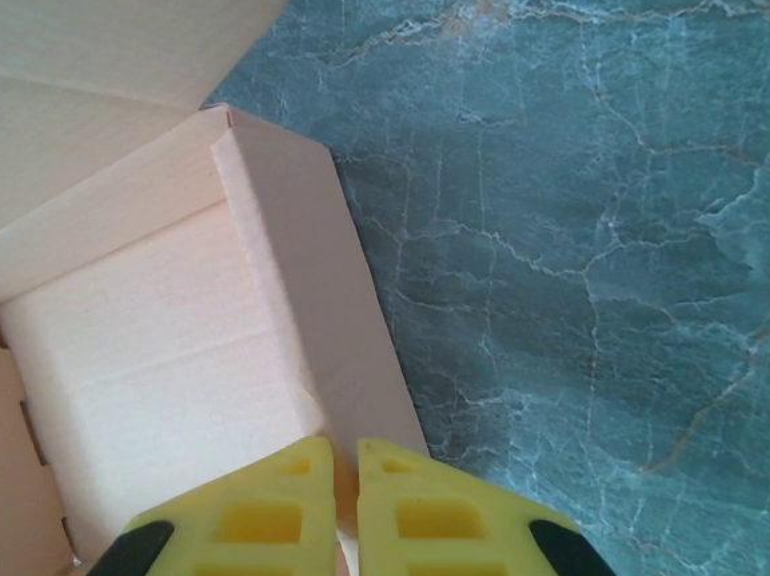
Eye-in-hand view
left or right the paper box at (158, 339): left
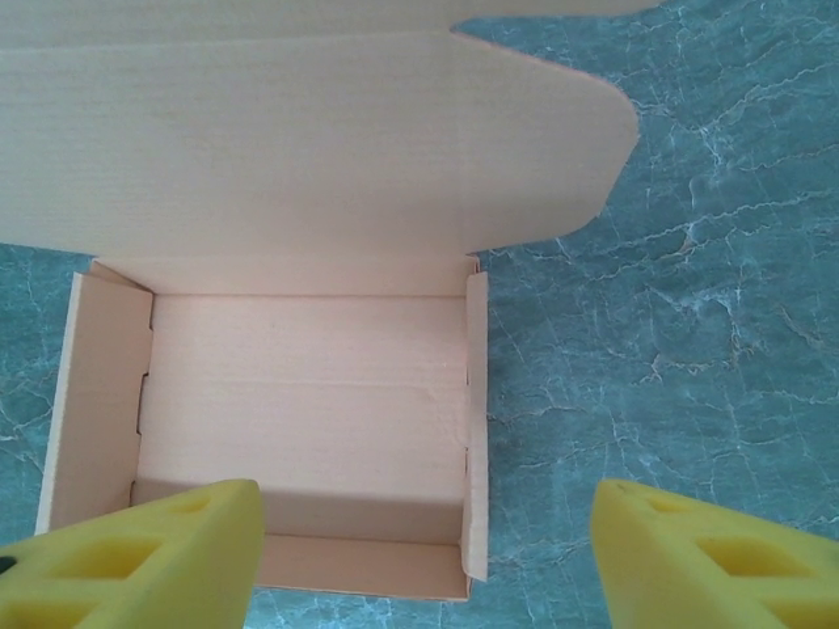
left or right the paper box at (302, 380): left
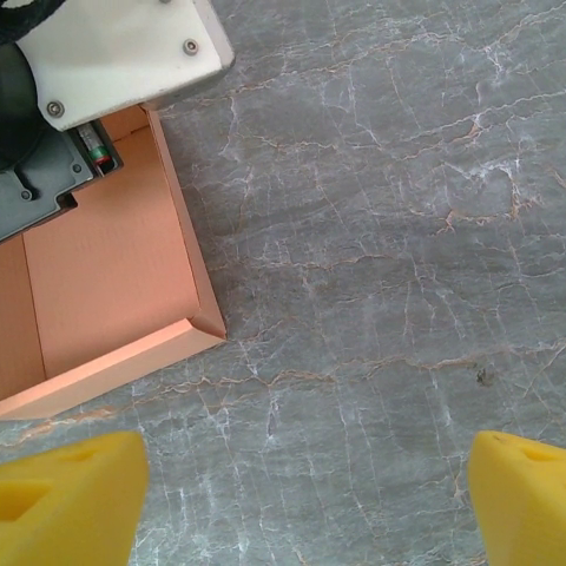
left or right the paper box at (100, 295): left
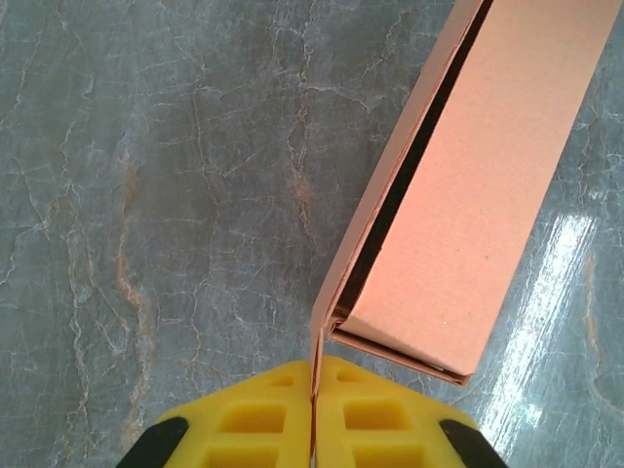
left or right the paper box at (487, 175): right
